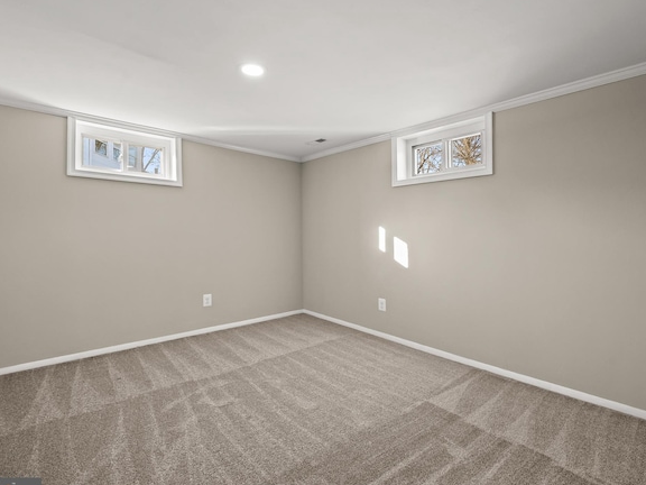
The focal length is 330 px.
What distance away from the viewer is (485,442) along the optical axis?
1925 millimetres

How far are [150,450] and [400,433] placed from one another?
56.2 inches

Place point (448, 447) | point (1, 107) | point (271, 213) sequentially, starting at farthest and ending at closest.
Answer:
point (271, 213) > point (1, 107) > point (448, 447)

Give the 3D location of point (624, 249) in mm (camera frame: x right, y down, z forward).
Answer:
(2029, 46, 2274)

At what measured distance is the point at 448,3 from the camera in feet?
5.16

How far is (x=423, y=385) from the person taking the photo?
8.63 ft

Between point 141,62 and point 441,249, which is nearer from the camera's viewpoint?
point 141,62

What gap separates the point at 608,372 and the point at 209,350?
3276 millimetres

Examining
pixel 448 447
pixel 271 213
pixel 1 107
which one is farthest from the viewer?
pixel 271 213

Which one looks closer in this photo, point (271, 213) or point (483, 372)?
point (483, 372)

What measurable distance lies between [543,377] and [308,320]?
2.61m

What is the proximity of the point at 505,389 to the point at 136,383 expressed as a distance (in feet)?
9.49

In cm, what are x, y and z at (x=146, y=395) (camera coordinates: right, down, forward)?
(-130, 112, 238)

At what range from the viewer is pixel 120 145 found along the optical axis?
3.36 m

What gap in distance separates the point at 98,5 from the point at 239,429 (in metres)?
2.40

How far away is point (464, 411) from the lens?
2262 mm

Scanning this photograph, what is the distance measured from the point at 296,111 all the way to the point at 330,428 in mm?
2534

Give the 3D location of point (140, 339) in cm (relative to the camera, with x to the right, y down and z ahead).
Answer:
(-192, 101, 338)

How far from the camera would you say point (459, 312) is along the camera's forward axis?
122 inches

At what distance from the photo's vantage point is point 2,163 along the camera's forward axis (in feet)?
8.61

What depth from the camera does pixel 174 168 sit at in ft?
11.8

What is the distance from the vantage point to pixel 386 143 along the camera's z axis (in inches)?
146

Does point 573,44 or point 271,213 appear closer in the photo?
point 573,44
